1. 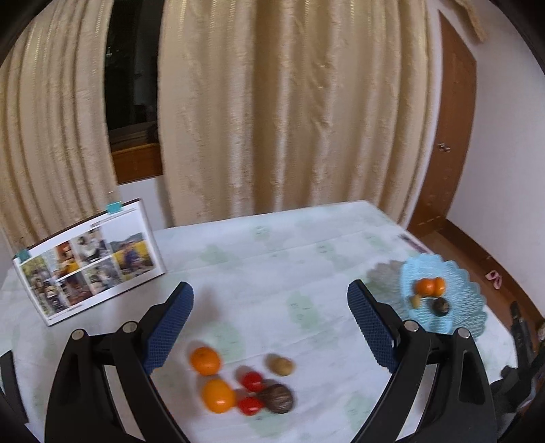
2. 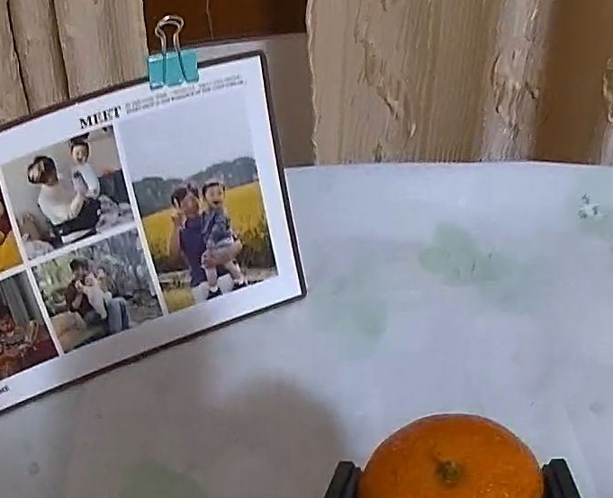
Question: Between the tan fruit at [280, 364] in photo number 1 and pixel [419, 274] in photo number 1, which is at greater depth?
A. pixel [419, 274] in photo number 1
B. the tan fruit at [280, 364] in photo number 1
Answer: A

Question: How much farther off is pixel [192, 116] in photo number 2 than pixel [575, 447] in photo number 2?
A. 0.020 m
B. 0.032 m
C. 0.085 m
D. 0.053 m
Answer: D

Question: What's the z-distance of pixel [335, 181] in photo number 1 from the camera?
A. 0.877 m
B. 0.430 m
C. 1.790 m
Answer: A

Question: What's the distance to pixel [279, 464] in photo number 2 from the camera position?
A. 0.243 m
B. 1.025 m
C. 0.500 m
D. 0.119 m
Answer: A

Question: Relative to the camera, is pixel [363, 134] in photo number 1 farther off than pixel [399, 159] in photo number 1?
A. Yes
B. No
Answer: B

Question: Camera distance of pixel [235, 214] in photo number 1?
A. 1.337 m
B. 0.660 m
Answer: B

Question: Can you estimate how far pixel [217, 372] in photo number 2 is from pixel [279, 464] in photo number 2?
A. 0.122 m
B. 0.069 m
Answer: B

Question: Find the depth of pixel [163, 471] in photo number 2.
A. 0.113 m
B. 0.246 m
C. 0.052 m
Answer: B

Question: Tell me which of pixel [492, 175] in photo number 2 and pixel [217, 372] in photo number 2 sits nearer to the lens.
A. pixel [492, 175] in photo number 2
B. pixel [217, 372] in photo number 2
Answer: B

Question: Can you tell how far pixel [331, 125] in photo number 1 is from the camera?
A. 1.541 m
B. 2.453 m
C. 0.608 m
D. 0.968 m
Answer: C

